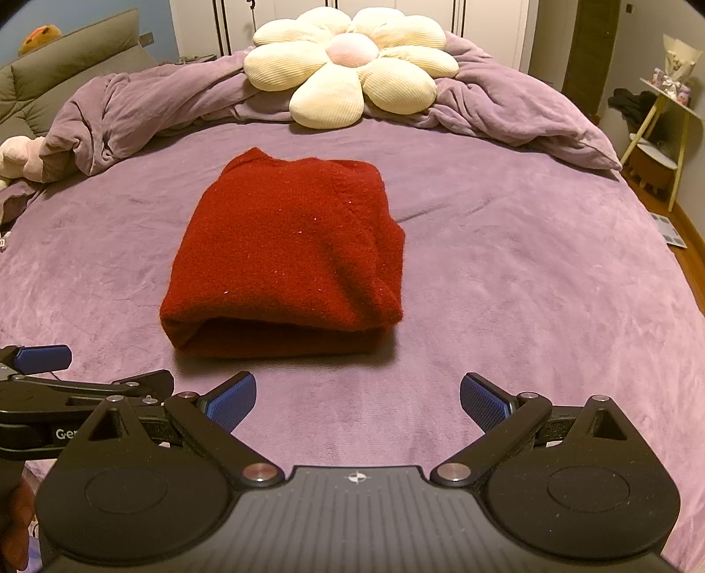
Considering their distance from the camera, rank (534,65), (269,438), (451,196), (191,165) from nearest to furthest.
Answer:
(269,438) → (451,196) → (191,165) → (534,65)

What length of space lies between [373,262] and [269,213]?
110 millimetres

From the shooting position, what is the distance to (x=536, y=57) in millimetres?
2368

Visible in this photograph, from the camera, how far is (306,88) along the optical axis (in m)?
0.605

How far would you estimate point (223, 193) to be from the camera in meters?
0.326

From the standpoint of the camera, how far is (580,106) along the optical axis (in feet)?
7.397

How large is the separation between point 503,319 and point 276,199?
0.835 feet

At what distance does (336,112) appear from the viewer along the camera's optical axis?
0.604m

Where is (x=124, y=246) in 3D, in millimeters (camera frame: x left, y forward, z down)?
(368, 421, -81)

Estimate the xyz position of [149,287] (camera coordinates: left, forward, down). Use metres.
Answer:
(0.268, 0.362, -0.014)

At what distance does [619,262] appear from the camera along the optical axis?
0.358 meters

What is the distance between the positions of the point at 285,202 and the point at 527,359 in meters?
0.273

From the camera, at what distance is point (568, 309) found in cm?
31.2

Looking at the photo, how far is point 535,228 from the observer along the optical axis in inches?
15.86

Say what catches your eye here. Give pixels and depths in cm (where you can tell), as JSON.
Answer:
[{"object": "bunched purple duvet", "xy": [131, 110], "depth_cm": 57.1}, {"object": "small yellow side table", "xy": [681, 105]}, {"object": "cream flower-shaped cushion", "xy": [347, 66], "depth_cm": 63.7}, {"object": "pink plush toy", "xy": [17, 154]}]

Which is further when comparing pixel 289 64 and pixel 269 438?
pixel 289 64

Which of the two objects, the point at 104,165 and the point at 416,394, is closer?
the point at 416,394

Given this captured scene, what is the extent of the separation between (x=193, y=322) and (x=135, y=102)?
2.415 feet
